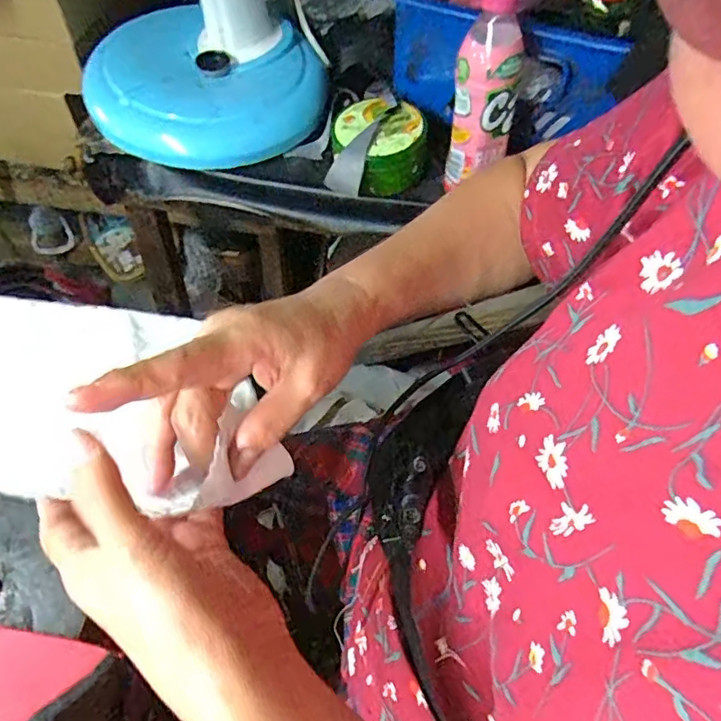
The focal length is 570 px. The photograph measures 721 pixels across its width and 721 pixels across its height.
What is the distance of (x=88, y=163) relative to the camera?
2.225 feet

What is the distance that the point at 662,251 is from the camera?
0.746 feet

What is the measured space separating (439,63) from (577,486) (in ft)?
1.79

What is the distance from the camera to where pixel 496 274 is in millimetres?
391

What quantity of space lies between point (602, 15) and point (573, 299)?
44.5 centimetres

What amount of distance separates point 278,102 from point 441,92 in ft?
0.62

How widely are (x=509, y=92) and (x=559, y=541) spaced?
44.2cm

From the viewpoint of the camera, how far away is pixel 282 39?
698mm

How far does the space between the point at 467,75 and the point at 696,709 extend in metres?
0.51

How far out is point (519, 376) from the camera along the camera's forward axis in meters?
0.29

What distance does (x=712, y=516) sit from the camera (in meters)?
0.16

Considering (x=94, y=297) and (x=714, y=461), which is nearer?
(x=714, y=461)

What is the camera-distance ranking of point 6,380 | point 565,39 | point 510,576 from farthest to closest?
point 565,39 > point 6,380 > point 510,576

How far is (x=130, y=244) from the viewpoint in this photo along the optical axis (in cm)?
108.5

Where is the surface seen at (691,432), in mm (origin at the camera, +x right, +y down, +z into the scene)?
(105, 23, 179)

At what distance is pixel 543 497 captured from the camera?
0.24 metres

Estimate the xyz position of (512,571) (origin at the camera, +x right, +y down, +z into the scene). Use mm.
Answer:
(68, 94, 254)

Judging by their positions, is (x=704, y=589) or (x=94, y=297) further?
(x=94, y=297)

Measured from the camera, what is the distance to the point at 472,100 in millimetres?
530

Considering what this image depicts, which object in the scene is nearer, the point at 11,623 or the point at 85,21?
the point at 11,623

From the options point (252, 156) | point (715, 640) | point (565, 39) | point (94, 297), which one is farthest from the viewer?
point (94, 297)

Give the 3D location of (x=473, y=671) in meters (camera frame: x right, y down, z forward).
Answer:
(0.057, 0.155, 0.283)

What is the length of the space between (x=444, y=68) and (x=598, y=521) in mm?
562
